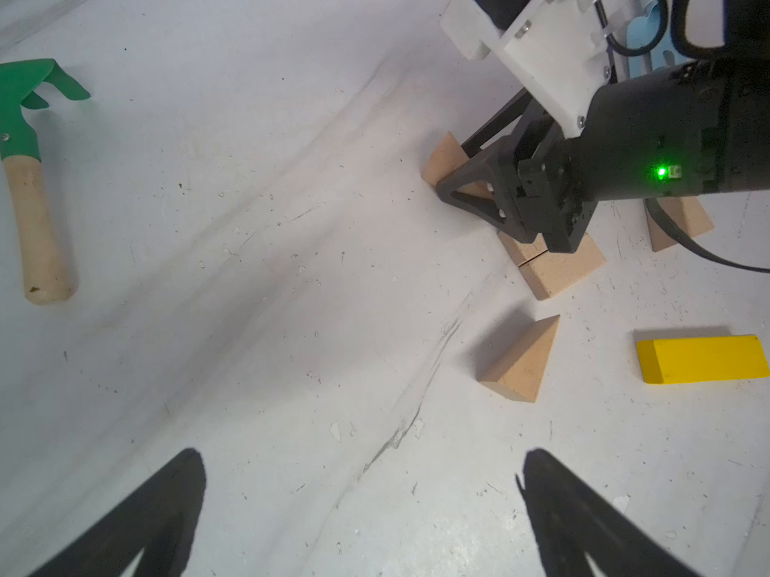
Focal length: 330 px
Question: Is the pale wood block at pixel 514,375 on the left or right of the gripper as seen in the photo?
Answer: right

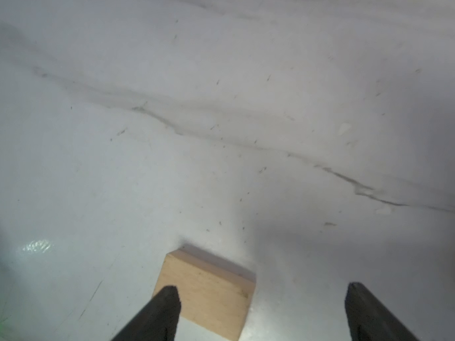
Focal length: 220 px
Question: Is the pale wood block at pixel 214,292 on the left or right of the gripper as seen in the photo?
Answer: left

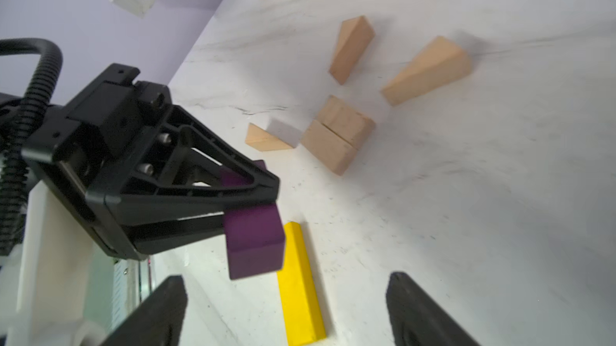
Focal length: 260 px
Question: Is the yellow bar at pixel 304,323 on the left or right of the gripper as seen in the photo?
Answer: right

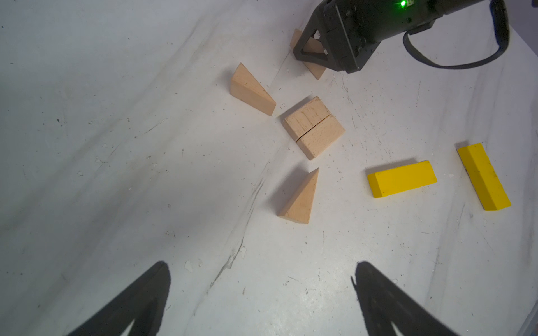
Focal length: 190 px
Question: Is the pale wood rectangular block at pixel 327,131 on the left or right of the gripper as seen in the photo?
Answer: right

